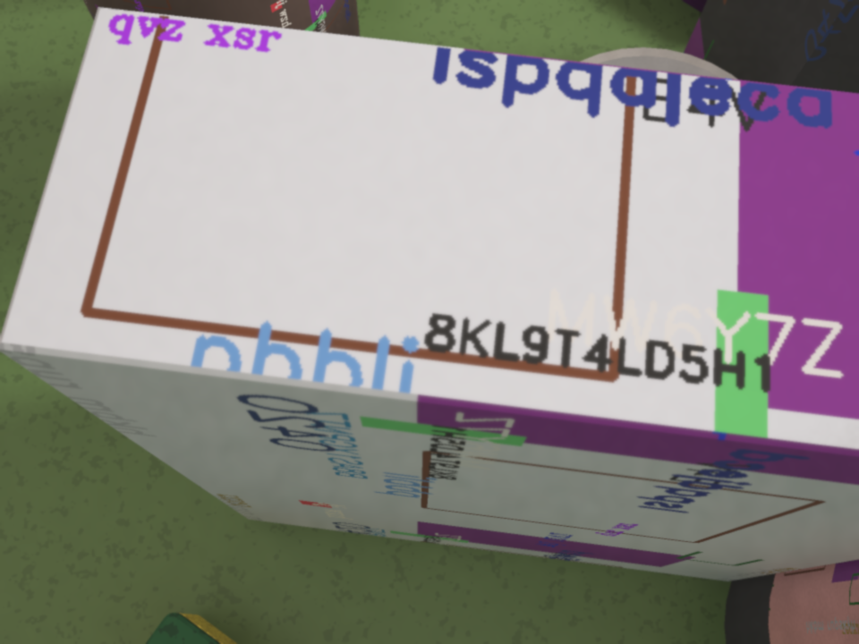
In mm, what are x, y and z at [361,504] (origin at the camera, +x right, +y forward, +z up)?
(-18, 231, -47)

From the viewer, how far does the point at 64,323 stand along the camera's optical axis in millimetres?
124

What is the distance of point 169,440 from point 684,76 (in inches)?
4.53

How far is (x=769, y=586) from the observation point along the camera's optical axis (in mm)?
267

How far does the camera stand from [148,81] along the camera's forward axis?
5.38 inches

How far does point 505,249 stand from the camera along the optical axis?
0.13 meters

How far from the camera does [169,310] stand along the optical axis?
125mm

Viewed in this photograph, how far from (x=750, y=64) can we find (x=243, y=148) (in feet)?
0.71

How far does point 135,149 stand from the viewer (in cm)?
13.3

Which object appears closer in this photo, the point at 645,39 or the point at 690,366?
the point at 690,366

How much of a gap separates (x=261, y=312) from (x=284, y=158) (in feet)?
0.08

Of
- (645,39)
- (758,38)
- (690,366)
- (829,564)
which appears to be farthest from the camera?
(645,39)

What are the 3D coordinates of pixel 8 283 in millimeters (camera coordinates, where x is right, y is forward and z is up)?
(-157, 335, 14)

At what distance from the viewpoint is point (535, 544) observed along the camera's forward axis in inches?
10.60

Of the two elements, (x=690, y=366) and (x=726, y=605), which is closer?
(x=690, y=366)

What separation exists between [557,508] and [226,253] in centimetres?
10.3

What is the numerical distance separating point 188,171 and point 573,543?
0.550ft

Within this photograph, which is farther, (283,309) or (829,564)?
(829,564)

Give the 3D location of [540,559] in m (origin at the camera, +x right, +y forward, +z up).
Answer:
(0.037, 0.305, -0.080)

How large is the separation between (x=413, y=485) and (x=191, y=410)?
0.06m

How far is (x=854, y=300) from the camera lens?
0.13 m

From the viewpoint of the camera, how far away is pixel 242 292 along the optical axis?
12.6 centimetres

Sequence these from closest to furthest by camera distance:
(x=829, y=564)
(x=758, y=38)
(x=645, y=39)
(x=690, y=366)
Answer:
(x=690, y=366)
(x=829, y=564)
(x=758, y=38)
(x=645, y=39)
